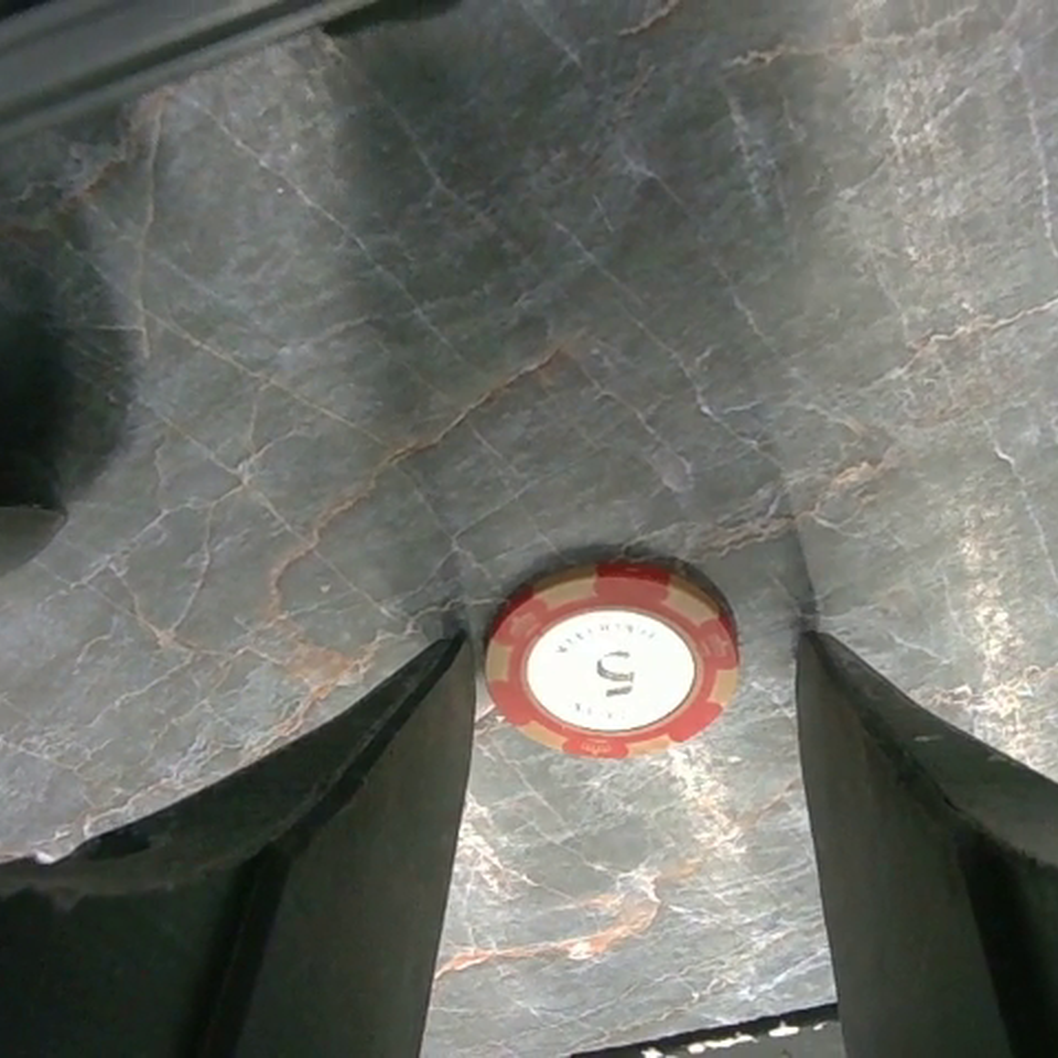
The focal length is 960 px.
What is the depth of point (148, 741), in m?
0.16
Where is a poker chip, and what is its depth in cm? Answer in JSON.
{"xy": [613, 660], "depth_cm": 14.7}
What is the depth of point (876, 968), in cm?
9.9
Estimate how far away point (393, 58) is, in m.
0.10
